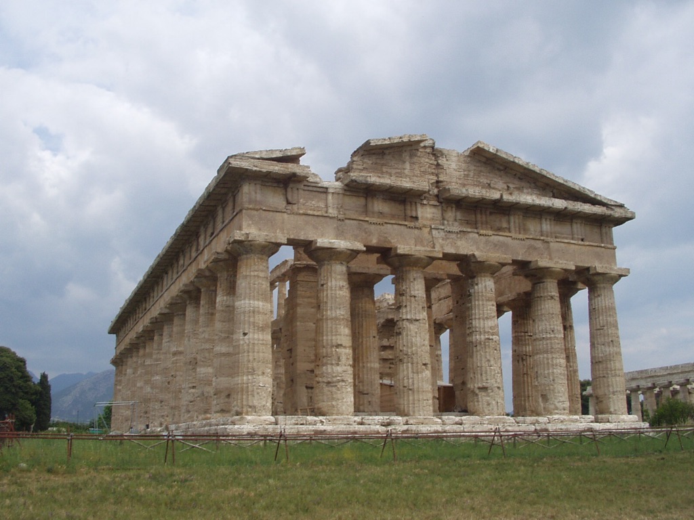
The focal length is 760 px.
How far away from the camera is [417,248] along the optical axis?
28.4 metres

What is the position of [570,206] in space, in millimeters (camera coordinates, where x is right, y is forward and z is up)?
(9196, 31234, 2184)

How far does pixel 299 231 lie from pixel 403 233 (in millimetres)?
4199

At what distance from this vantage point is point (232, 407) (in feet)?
82.2

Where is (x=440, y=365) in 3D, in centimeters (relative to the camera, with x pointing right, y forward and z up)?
(497, 4025, -558)

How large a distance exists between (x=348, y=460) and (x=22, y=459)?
297 inches

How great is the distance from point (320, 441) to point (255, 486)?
7573 millimetres

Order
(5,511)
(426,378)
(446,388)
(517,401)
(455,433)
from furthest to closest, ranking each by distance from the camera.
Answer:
1. (446,388)
2. (517,401)
3. (426,378)
4. (455,433)
5. (5,511)

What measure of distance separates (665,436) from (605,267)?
319 inches

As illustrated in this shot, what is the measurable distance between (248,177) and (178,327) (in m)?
12.0

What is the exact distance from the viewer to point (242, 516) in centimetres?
1309

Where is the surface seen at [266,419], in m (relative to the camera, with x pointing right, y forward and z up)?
(-2.57, 24.38, -5.11)

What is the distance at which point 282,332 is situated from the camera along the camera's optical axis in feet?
117

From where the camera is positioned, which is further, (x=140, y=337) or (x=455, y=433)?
(x=140, y=337)

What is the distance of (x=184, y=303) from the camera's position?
35312 mm

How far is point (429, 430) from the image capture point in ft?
85.3

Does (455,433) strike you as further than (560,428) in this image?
No

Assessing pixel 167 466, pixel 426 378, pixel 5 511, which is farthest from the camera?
pixel 426 378

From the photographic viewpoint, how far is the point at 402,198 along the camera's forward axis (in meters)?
29.0

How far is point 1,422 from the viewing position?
2494 cm

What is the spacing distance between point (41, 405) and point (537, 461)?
214ft

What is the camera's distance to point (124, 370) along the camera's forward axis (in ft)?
178

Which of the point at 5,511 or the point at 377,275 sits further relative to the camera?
the point at 377,275
